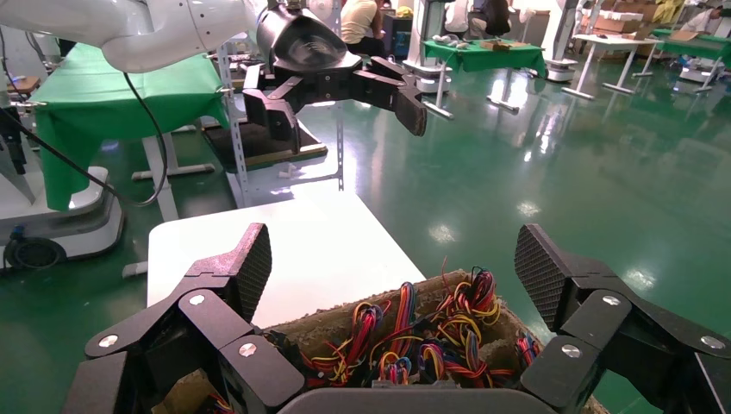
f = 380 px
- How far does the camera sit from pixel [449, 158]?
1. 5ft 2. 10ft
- 2.
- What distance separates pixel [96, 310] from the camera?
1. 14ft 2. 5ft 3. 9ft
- 2.
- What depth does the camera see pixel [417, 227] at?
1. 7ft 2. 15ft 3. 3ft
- 1.
